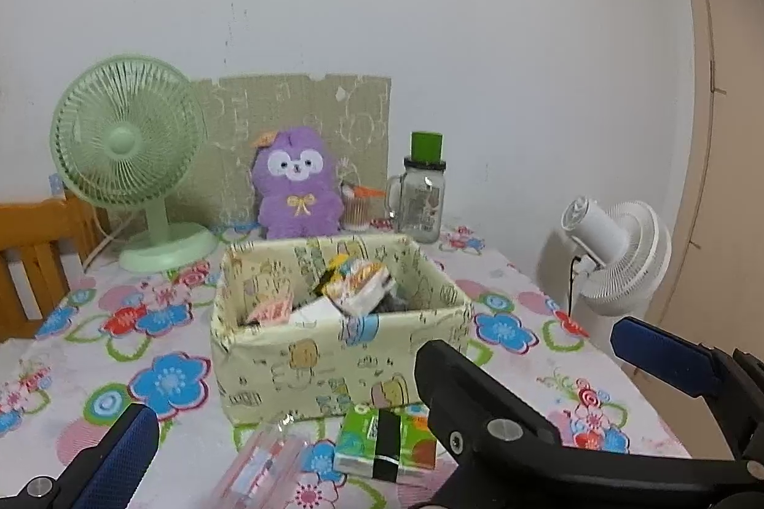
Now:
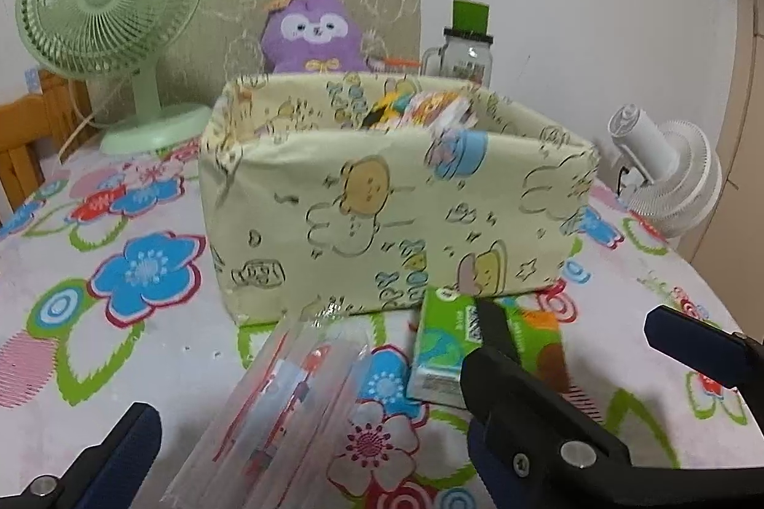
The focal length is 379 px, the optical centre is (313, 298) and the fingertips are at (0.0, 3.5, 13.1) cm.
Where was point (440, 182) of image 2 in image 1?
[350, 347]
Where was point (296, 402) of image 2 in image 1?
[265, 470]
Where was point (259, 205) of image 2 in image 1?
[245, 364]
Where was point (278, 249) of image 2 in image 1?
[256, 386]
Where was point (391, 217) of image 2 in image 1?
[321, 368]
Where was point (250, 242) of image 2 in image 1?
[240, 382]
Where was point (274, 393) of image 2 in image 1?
[253, 465]
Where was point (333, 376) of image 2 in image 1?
[287, 457]
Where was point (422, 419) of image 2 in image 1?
[342, 483]
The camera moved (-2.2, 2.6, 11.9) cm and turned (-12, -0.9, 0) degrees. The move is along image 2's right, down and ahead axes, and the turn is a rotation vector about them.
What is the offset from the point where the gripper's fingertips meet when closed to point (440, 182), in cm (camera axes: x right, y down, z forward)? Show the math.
In image 1: (350, 347)
Lens distortion: too large to triangulate
Depth ≈ 14.4 cm
Right of the camera ≈ 5.2 cm
Down from the camera ≈ -4.8 cm
From the fingertips = (right, down, depth) − fingertips = (5.2, -4.8, 14.4) − (0.0, 3.5, 13.1) = (5.2, -8.3, 1.3) cm
Between the fingers? no
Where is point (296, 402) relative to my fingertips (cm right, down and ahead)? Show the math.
In image 1: (265, 470)
Lens distortion: too large to triangulate
Depth ≈ 13.7 cm
Right of the camera = (x − centre x) × depth ÷ focal length = (296 − 313) × 13.7 ÷ 379 = -0.6 cm
Down from the camera = (y − centre y) × depth ÷ focal length = (402 − 298) × 13.7 ÷ 379 = 3.8 cm
From the fingertips = (right, down, depth) − fingertips = (-0.6, 3.8, 13.7) − (0.0, 3.5, 13.1) = (-0.6, 0.3, 0.6) cm
Between the fingers? maybe
